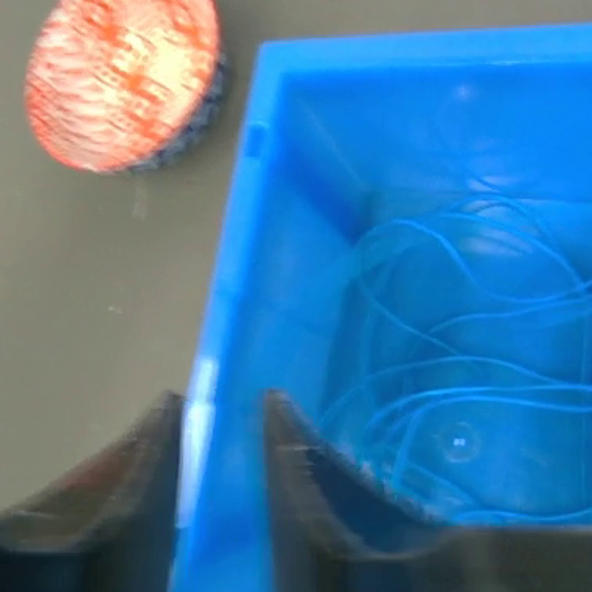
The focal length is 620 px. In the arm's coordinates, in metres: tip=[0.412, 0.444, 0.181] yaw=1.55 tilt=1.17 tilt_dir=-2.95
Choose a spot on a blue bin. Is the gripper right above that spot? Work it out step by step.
Blue bin: pixel (591, 132)
Spot straight below the gripper: (370, 436)
Error right in the picture ≈ 0.095 m
Error up in the picture ≈ 0.092 m
Picture right, in the arm's axes = (cos(yaw), sin(yaw)) = (cos(1.55), sin(1.55)) = (0.021, 1.000)
Picture up, in the arm's axes = (-sin(yaw), cos(yaw)) = (-1.000, 0.021)
Move = error right · picture right + error up · picture up = 0.095 · (0.021, 1.000) + 0.092 · (-1.000, 0.021) = (-0.090, 0.097) m
Target = tip + move = (0.412, 0.444) + (-0.090, 0.097) = (0.322, 0.541) m
Length of the move = √((-0.090)² + 0.097²) = 0.132 m
Lined up (within 0.02 m)? 0.132 ≥ 0.02, so no
